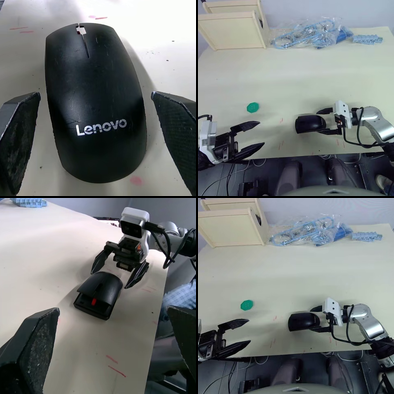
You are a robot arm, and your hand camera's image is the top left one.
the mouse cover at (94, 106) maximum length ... 108 mm
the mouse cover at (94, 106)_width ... 58 mm
